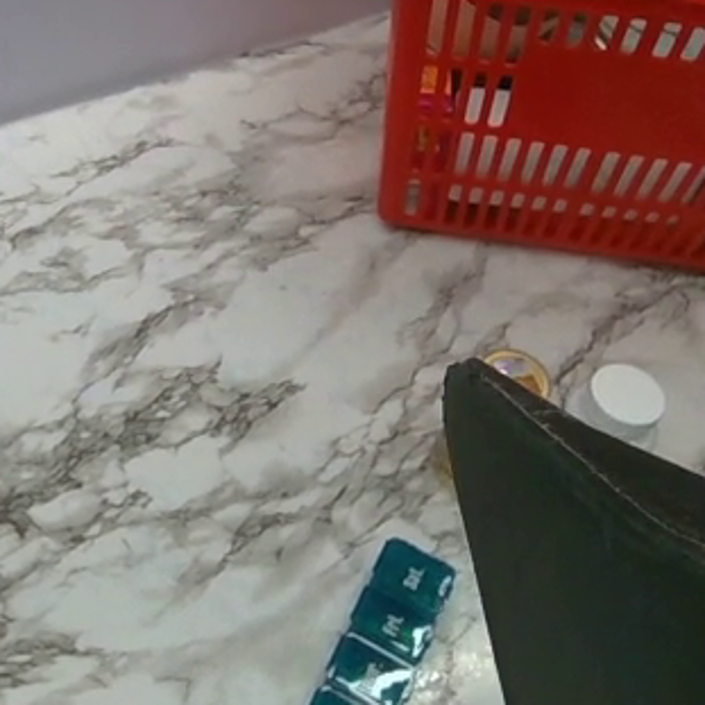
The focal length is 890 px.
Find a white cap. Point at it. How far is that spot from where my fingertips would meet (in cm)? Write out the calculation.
Where the fingertips would meet: pixel (190, 379), depth ≈ 14.9 cm
White cap: pixel (622, 402), depth ≈ 46.3 cm
Ahead = object depth - fingertip depth = 46.3 - 14.9 = 31.4 cm
Right of the fingertips ≈ 21.3 cm
Down from the fingertips ≈ 5.2 cm
Straight-line distance = √(ahead² + right² + down²) = √(31.4² + 21.3² + 5.2²) = 38.3 cm
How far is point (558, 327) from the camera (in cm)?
60.6
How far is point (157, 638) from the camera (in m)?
0.461
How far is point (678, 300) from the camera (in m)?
0.627
